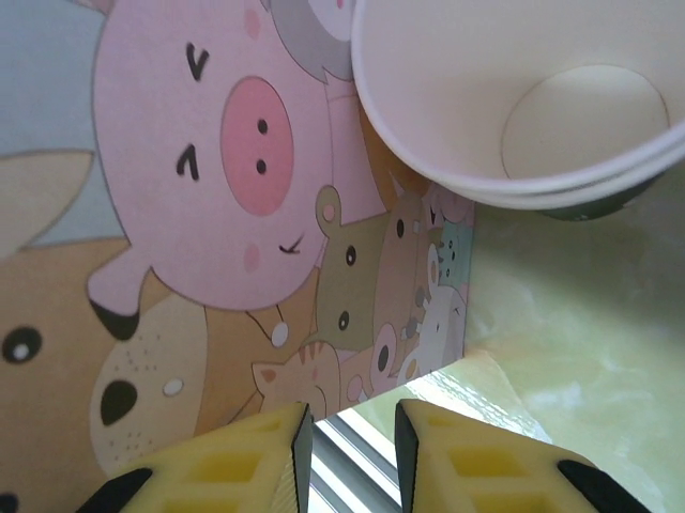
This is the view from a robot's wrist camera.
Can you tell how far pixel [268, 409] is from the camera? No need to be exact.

10 cm

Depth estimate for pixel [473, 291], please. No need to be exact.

21 cm

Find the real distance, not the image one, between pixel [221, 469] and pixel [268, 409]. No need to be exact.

3 cm

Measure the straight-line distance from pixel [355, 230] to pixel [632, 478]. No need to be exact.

16 cm

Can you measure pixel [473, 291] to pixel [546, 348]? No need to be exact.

4 cm

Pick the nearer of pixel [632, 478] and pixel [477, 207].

pixel [632, 478]

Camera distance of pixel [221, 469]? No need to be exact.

7 cm

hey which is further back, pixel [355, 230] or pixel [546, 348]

pixel [546, 348]

